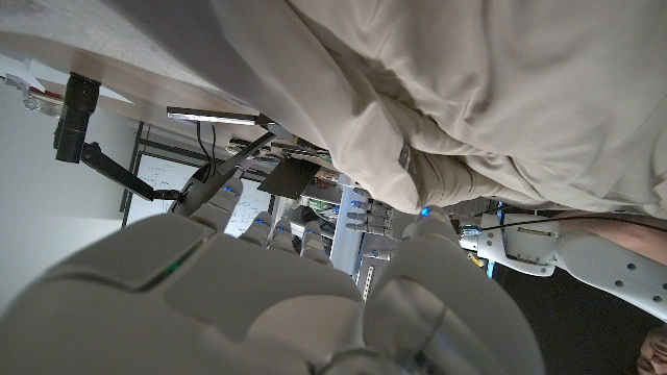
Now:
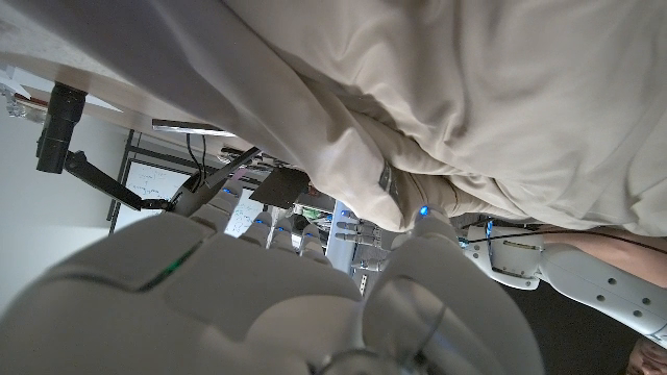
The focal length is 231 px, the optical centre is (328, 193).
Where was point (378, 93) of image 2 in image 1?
[400, 68]
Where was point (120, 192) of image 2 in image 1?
[133, 182]
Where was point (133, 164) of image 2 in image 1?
[144, 156]
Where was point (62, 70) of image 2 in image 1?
[77, 59]
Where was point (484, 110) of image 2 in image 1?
[509, 82]
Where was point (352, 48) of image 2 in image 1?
[379, 17]
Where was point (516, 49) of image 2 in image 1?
[549, 12]
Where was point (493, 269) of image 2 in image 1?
[507, 256]
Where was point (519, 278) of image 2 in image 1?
[534, 265]
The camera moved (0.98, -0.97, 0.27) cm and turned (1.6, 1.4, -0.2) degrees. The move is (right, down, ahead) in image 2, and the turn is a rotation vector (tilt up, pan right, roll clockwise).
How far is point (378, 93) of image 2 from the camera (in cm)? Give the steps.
In image 1: (400, 68)
Lens distortion: small, but non-square pixels can throw off triangulation
Estimated depth ≈ 14.0 cm
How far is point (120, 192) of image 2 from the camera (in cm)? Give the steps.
In image 1: (133, 182)
Lens distortion: small
Without the rotation = (133, 182) rotated by (-1.6, -1.4, 0.2) degrees = (123, 188)
Disparity in y = 188 − 192 = -4 px, too small to triangulate
Estimated depth ≈ 76.9 cm
